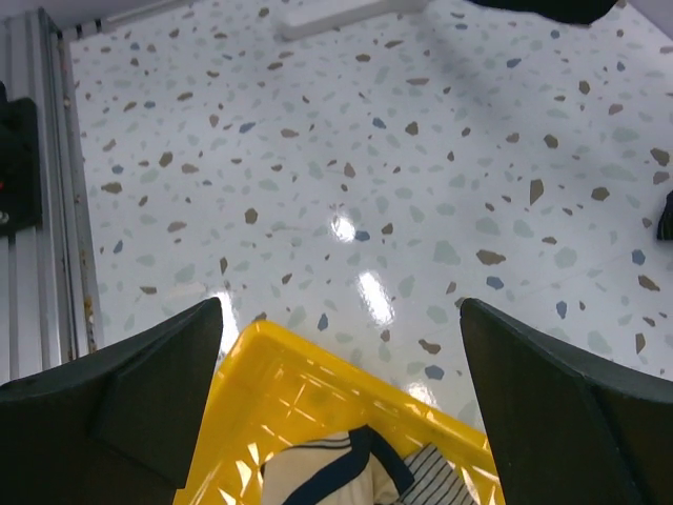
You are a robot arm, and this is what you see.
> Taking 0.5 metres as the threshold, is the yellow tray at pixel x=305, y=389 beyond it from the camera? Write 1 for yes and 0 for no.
0
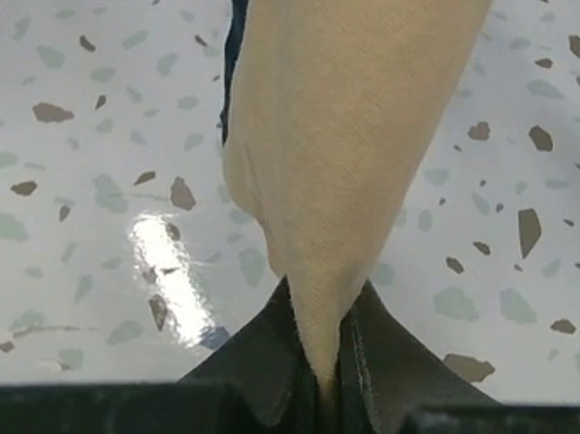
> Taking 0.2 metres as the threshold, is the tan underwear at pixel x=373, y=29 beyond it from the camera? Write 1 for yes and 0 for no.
0
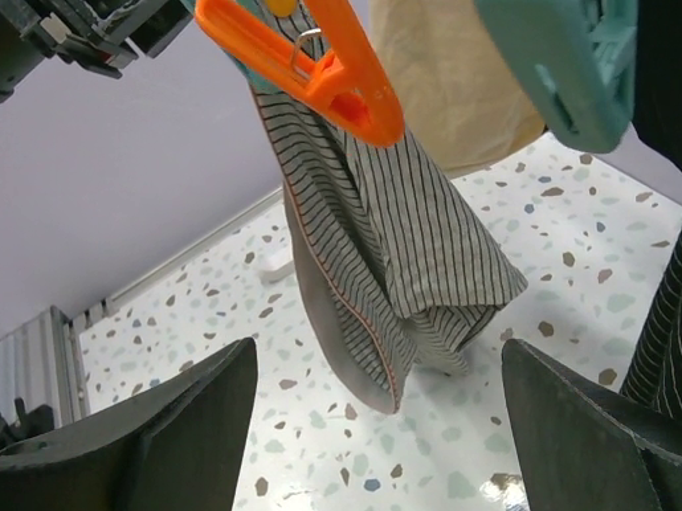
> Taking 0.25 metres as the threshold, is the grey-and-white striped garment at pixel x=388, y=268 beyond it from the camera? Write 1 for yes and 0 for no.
1
